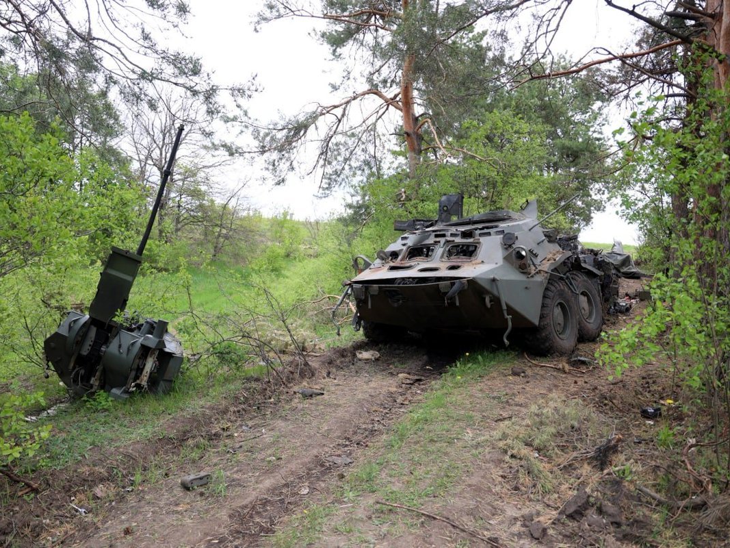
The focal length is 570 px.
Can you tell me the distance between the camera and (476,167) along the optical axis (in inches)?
526

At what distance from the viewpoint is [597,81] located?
9.34m

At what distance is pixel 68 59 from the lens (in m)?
6.01

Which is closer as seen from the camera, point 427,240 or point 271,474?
point 271,474

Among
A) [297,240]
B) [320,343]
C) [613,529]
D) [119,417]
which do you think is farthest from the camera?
[297,240]

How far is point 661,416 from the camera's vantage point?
5.12m

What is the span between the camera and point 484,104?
59.8 ft

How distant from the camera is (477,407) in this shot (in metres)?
5.86

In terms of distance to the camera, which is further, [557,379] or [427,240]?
[427,240]

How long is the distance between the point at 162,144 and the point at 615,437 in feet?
78.4

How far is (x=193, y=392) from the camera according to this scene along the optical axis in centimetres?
702

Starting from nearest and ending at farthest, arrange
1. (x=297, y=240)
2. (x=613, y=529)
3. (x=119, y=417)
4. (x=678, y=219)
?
(x=613, y=529) < (x=678, y=219) < (x=119, y=417) < (x=297, y=240)

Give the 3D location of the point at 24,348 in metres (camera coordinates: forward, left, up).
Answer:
(7.27, 4.37, -0.95)

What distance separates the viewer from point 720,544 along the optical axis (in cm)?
316

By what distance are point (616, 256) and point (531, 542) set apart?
1353 centimetres

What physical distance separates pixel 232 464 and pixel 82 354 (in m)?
2.63

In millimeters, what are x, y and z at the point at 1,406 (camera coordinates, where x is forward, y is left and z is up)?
(5223, 3361, -1225)

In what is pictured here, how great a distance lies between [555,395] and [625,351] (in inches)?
82.2

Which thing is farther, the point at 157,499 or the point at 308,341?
the point at 308,341

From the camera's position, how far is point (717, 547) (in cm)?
315

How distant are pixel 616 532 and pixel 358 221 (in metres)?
13.4

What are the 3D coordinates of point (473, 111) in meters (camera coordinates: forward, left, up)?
(14.83, -2.81, 4.21)

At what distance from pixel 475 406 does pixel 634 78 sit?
6050 mm
